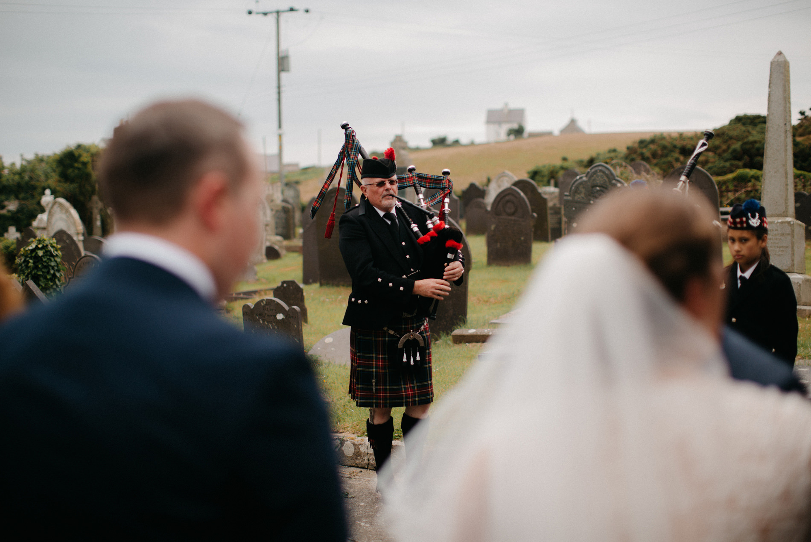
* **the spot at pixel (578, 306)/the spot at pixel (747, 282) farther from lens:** The spot at pixel (747, 282)
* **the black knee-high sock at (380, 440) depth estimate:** 4.91 metres
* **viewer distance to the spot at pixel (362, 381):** 4.91 metres
